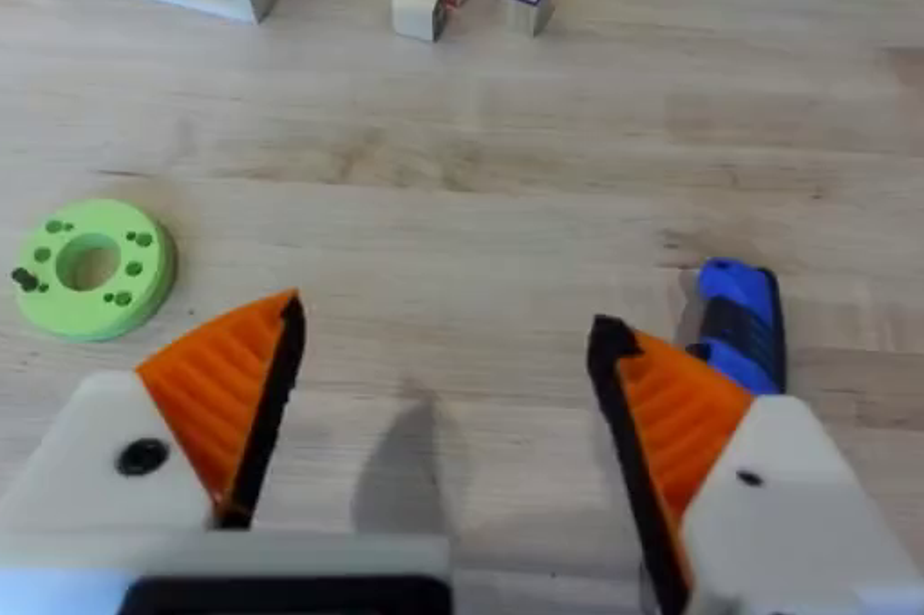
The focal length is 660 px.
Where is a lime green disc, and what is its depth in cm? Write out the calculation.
Pixel: (89, 308)
Edges: (24, 242), (163, 298)
Size in pixels = √((163 - 24)² + (298 - 242)²) = 150 px
Real size ≈ 9.3 cm
Distance from the camera = focal length × real size / size in pixels = 660 × 9.3 / 150 = 40.9 cm
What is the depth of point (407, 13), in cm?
45.8
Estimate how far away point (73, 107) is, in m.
0.458
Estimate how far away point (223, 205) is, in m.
0.430
